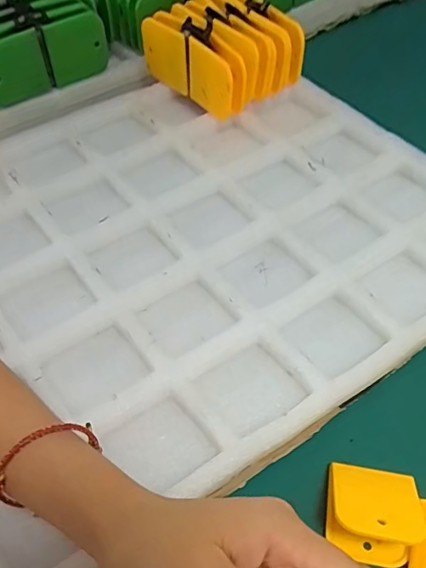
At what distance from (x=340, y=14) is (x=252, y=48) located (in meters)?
0.247

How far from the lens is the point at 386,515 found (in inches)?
9.25

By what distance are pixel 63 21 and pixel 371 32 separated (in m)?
0.356

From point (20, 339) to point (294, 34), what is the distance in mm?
348

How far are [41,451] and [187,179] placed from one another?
0.897 feet

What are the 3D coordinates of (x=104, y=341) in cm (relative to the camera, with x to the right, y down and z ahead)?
(-7.1, 4.1, 31.3)

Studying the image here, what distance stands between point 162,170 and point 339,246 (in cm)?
16.0

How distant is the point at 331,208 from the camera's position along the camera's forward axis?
1.339 feet

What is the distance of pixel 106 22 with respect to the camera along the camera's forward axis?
0.533 meters

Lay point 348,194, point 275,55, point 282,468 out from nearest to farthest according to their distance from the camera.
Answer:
point 282,468
point 348,194
point 275,55

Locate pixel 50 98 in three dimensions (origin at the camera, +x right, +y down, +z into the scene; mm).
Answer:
(-149, -156, 497)

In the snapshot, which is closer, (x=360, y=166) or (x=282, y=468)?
(x=282, y=468)

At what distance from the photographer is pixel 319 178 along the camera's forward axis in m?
0.420

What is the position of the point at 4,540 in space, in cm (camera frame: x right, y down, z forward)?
(-10.8, 13.2, 22.1)

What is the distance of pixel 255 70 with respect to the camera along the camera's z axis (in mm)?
457

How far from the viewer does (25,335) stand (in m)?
0.312

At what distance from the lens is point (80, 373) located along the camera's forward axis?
29.5 cm

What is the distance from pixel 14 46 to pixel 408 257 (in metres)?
0.361

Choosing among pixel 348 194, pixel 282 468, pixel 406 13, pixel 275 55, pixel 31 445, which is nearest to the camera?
pixel 31 445

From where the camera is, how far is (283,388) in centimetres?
29.2

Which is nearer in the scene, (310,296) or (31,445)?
(31,445)

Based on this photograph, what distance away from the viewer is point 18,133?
17.97 inches

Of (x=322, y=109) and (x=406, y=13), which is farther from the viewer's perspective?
(x=406, y=13)
